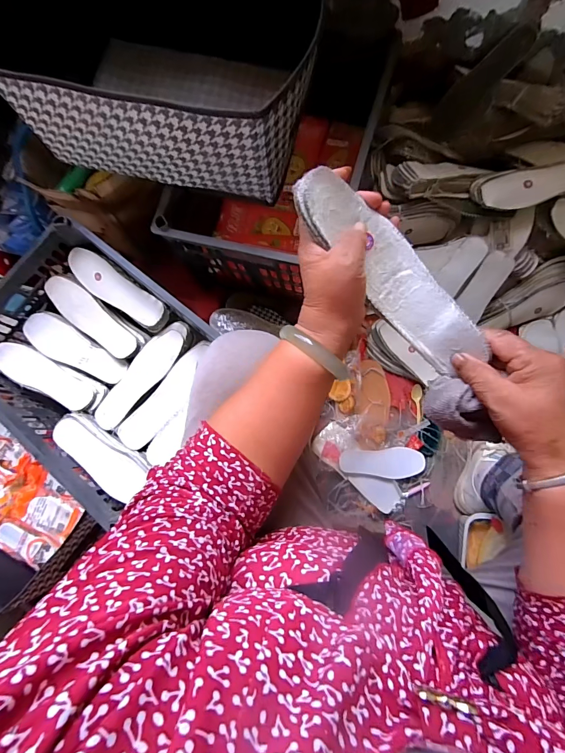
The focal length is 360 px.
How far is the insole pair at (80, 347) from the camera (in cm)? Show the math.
Endpoints: (27, 318), (118, 382)
Real span ~ 21.5 cm
Apparent span = sqrt((118 - 27)**2 + (382 - 318)**2) = 111 px
Distance = focal length * real span / apparent span = 360 * 21.5 / 111 = 69.7 cm
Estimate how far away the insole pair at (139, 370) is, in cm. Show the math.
Endpoints: (184, 323), (102, 428)
Real span ~ 24.8 cm
Apparent span = sqrt((184 - 102)**2 + (428 - 323)**2) = 133 px
Distance = focal length * real span / apparent span = 360 * 24.8 / 133 = 67.1 cm
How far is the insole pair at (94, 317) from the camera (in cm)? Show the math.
Endpoints: (46, 281), (137, 351)
Real span ~ 22.2 cm
Apparent span = sqrt((137 - 46)**2 + (351 - 281)**2) = 115 px
Distance = focal length * real span / apparent span = 360 * 22.2 / 115 = 69.5 cm
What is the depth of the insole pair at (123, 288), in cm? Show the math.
Endpoints: (69, 253), (164, 325)
Real span ~ 23.2 cm
Apparent span = sqrt((164 - 69)**2 + (325 - 253)**2) = 119 px
Distance = focal length * real span / apparent span = 360 * 23.2 / 119 = 70.2 cm
